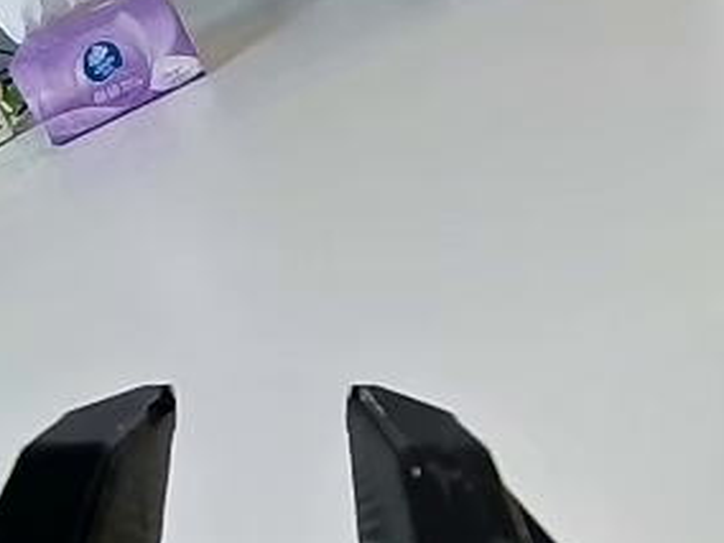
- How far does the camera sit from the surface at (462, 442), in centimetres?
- 7.5 centimetres or so.
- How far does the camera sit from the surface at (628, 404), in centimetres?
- 20.4 centimetres or so.
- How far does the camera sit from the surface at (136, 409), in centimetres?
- 8.1 centimetres or so.
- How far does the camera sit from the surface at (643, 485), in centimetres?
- 18.2 centimetres or so.
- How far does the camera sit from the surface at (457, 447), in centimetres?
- 7.4 centimetres or so.
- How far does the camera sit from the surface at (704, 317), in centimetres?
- 22.2 centimetres or so.
